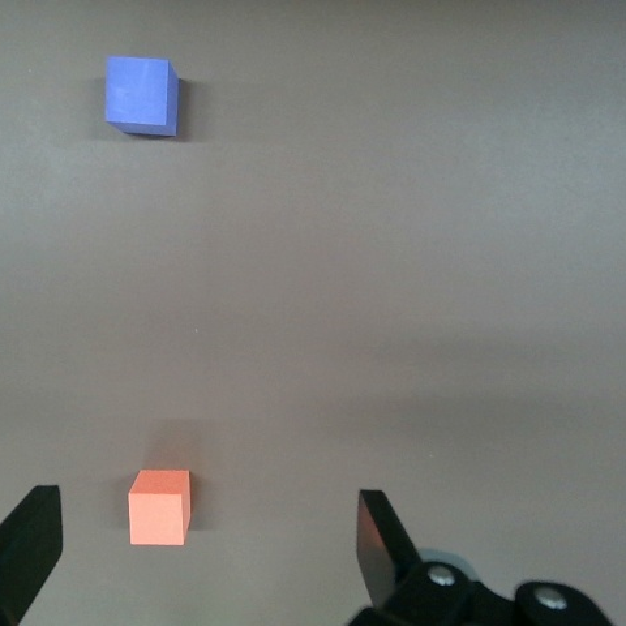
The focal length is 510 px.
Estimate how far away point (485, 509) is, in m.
0.614
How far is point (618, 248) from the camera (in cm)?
55.7
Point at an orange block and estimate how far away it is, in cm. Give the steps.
Position in the image: (159, 506)
Opposite edges: (159, 470), (159, 545)
Size in pixels = 545 - 470 = 75 px
Physical size ≈ 8.3 cm
Depth = focal length × physical size / size in pixels = 510 × 8.3 / 75 = 56.4 cm
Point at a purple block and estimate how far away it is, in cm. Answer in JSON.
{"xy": [141, 95], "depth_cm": 48.3}
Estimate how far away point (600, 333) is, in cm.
57.4
